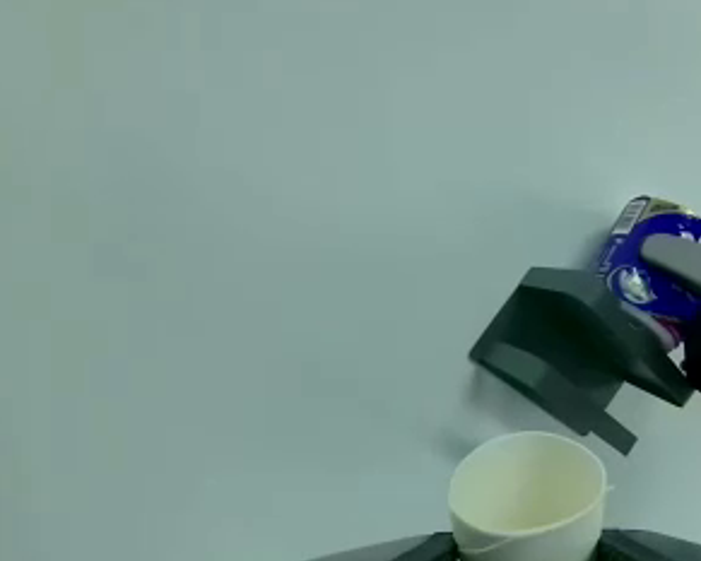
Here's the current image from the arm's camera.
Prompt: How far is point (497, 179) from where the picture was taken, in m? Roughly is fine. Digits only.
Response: 0.29

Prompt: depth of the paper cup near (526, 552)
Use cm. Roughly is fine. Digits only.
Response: 6

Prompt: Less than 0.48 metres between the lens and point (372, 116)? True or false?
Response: true

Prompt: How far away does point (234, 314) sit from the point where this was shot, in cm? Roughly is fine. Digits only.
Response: 29

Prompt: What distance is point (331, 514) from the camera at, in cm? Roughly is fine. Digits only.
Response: 30

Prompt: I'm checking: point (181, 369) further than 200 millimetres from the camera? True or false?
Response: true

